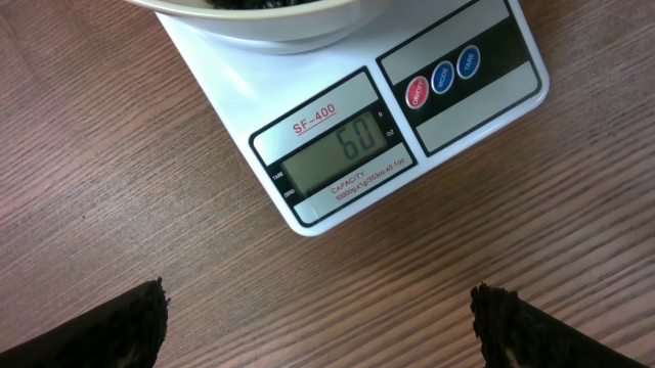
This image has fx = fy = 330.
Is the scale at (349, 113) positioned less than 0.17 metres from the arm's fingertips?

Yes

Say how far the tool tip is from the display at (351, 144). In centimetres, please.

8.9 centimetres.

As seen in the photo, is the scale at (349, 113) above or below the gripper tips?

Above.

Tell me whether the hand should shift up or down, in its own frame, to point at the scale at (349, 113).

Up.

